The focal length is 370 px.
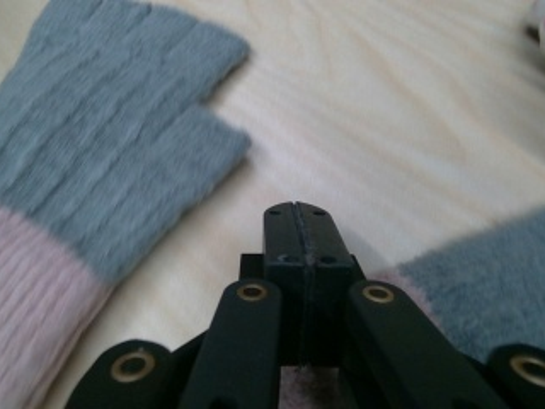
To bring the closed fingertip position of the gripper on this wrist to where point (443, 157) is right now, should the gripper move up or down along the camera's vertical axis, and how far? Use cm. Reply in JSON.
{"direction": "up", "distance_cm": 2.3}

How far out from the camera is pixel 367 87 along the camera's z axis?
0.14 metres

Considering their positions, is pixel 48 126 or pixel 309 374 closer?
pixel 309 374

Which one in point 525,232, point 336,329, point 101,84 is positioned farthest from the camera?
point 101,84

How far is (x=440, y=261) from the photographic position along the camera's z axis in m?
0.12

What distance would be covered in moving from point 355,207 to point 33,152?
4.30 inches

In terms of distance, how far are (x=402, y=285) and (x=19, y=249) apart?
116 mm

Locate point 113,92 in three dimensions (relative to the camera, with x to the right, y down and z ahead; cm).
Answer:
(-5.9, -4.1, 13.3)

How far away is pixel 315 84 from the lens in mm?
143

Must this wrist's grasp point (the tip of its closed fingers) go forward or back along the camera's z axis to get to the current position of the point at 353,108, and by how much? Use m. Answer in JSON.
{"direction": "forward", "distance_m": 0.026}

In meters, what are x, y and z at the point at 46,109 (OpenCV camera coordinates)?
(-0.080, -0.034, 0.127)

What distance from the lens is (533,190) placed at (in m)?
0.12

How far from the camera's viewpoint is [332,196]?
0.413 feet

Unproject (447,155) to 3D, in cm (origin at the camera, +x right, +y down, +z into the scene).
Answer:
(6.0, -1.7, 13.0)

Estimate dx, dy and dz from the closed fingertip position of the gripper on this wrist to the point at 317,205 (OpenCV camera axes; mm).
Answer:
(11, -6, 13)

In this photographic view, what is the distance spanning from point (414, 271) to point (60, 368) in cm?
11.2

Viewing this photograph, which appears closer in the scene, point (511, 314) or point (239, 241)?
point (511, 314)

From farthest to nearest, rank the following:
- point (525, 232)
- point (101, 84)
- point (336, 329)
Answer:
1. point (101, 84)
2. point (525, 232)
3. point (336, 329)

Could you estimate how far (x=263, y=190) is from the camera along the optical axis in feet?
0.42

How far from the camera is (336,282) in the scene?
2.94 inches

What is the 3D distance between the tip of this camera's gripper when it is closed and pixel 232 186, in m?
0.03

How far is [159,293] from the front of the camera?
116mm

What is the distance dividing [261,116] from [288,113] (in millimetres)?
10

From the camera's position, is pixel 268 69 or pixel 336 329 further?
pixel 268 69

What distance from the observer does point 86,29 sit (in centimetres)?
14.8

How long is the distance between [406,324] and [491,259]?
0.07 metres

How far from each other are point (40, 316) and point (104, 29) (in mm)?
113
